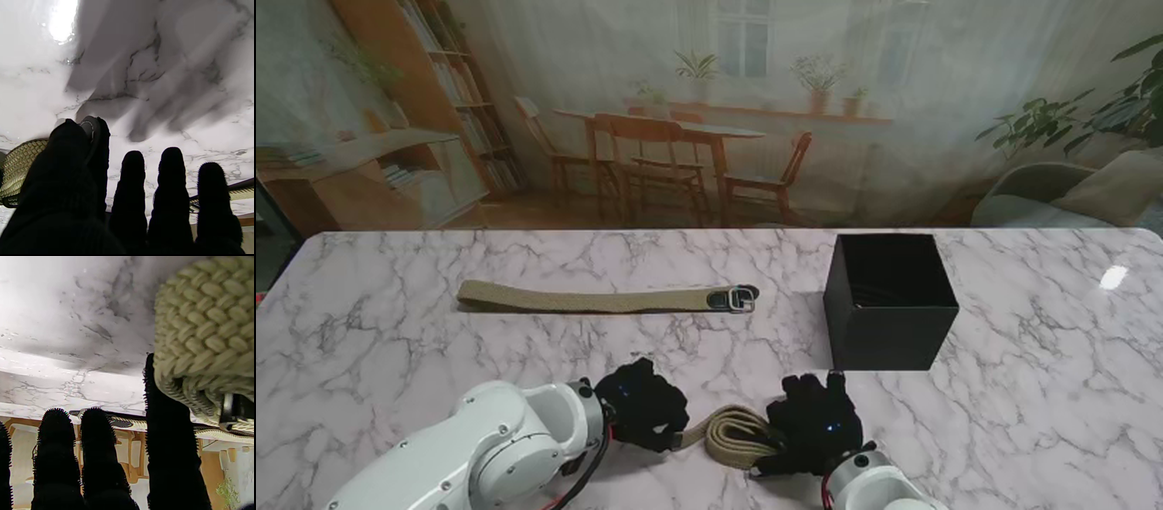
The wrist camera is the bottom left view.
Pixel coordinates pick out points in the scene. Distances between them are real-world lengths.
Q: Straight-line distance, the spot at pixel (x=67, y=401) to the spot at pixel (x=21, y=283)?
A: 21.0 cm
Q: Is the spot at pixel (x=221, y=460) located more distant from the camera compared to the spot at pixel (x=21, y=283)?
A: Yes
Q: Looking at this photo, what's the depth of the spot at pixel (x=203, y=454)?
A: 100.8 cm
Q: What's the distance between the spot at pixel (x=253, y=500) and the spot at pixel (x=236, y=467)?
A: 15.5 cm
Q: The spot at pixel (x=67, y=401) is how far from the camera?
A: 28.5 cm
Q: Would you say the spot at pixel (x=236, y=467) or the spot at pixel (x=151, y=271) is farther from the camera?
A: The spot at pixel (x=236, y=467)
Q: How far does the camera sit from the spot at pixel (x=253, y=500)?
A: 111.9 cm
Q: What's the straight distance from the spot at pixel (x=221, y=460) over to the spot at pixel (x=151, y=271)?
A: 113.2 cm
